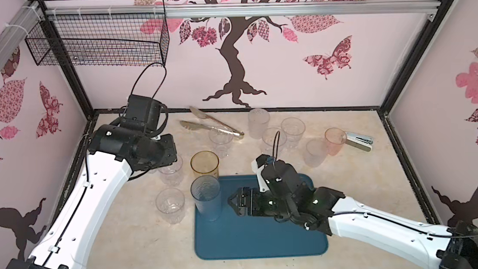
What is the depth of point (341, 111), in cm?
125.3
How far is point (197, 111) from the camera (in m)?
1.198
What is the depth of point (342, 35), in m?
1.049
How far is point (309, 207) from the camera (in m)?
0.596
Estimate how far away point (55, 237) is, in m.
0.426
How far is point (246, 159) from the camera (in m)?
1.093
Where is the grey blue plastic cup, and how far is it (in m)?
(205, 189), 0.910 m
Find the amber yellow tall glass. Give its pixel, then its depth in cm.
(203, 162), 91.9 cm
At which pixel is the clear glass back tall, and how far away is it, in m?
(259, 119), 1.119 m
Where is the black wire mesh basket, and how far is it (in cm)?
(135, 39), 81.1 cm
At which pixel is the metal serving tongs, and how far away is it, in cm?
(193, 126), 116.9 cm
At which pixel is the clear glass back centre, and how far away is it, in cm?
(221, 141), 112.0 cm
